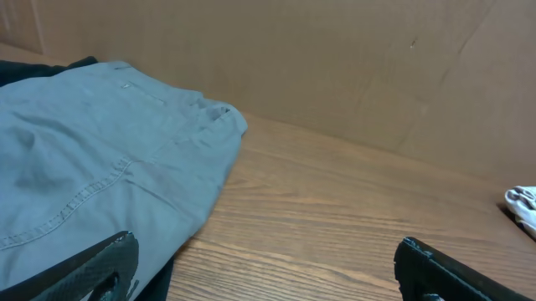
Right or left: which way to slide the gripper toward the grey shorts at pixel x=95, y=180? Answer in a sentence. With the gripper as reference, the grey shorts at pixel x=95, y=180 sits to the left.
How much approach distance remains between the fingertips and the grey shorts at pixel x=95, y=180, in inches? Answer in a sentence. Looking down the gripper's axis, the fingertips are behind the grey shorts at pixel x=95, y=180 by 5.4 inches.
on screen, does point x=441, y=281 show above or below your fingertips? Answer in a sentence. In the photo, point x=441, y=281 is below the fingertips.
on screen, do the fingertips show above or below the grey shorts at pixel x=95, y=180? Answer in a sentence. The fingertips appear below the grey shorts at pixel x=95, y=180 in the image.
